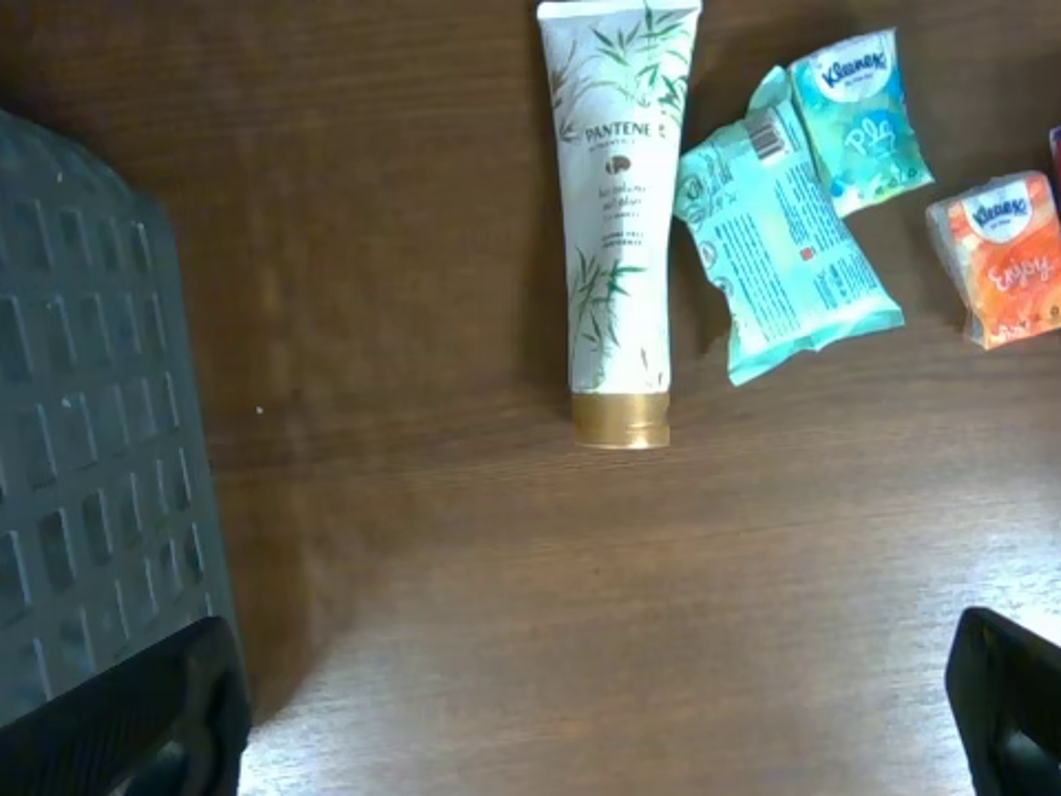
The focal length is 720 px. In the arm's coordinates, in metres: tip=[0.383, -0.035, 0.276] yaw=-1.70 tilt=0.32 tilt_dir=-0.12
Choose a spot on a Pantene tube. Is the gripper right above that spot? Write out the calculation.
Pantene tube: pixel (615, 40)
Where the gripper would land: (600, 405)
Error right in the picture ≈ 0.005 m
Error up in the picture ≈ 0.166 m
Picture right, in the arm's axes = (cos(yaw), sin(yaw)) = (cos(-1.70), sin(-1.70)) = (-0.129, -0.992)
Picture up, in the arm's axes = (-sin(yaw), cos(yaw)) = (0.992, -0.129)
Move = error right · picture right + error up · picture up = 0.005 · (-0.129, -0.992) + 0.166 · (0.992, -0.129) = (0.164, -0.026) m
Target = tip + move = (0.383, -0.035) + (0.164, -0.026) = (0.547, -0.061) m
Length of the move = √(0.164² + (-0.026)²) = 0.166 m
Lined up (within 0.02 m)? 0.166 ≥ 0.02, so no
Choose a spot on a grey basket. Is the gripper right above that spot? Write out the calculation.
Grey basket: pixel (56, 531)
Where the gripper would land: (600, 405)
Error right in the picture ≈ -0.185 m
Error up in the picture ≈ -0.033 m
Picture right, in the arm's axes = (cos(yaw), sin(yaw)) = (cos(-1.70), sin(-1.70)) = (-0.129, -0.992)
Picture up, in the arm's axes = (-sin(yaw), cos(yaw)) = (0.992, -0.129)
Move = error right · picture right + error up · picture up = -0.185 · (-0.129, -0.992) + (-0.033) · (0.992, -0.129) = (-0.009, 0.188) m
Target = tip + move = (0.383, -0.035) + (-0.009, 0.188) = (0.374, 0.153) m
Length of the move = √((-0.009)² + 0.188²) = 0.188 m
Lined up (within 0.02 m)? 0.188 ≥ 0.02, so no
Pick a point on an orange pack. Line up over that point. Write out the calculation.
Orange pack: pixel (993, 224)
Where the gripper would land: (600, 405)
Error right in the picture ≈ 0.185 m
Error up in the picture ≈ 0.085 m
Picture right, in the arm's axes = (cos(yaw), sin(yaw)) = (cos(-1.70), sin(-1.70)) = (-0.129, -0.992)
Picture up, in the arm's axes = (-sin(yaw), cos(yaw)) = (0.992, -0.129)
Move = error right · picture right + error up · picture up = 0.185 · (-0.129, -0.992) + 0.085 · (0.992, -0.129) = (0.060, -0.194) m
Target = tip + move = (0.383, -0.035) + (0.060, -0.194) = (0.443, -0.229) m
Length of the move = √(0.060² + (-0.194)²) = 0.203 m
Lined up to begin with (within 0.02 m)? 0.203 ≥ 0.02, so no
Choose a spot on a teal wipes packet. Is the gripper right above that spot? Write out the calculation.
Teal wipes packet: pixel (788, 268)
Where the gripper would land: (600, 405)
Error right in the picture ≈ 0.085 m
Error up in the picture ≈ 0.062 m
Picture right, in the arm's axes = (cos(yaw), sin(yaw)) = (cos(-1.70), sin(-1.70)) = (-0.129, -0.992)
Picture up, in the arm's axes = (-sin(yaw), cos(yaw)) = (0.992, -0.129)
Move = error right · picture right + error up · picture up = 0.085 · (-0.129, -0.992) + 0.062 · (0.992, -0.129) = (0.051, -0.092) m
Target = tip + move = (0.383, -0.035) + (0.051, -0.092) = (0.434, -0.127) m
Length of the move = √(0.051² + (-0.092)²) = 0.105 m
Lined up (within 0.02 m)? 0.105 ≥ 0.02, so no
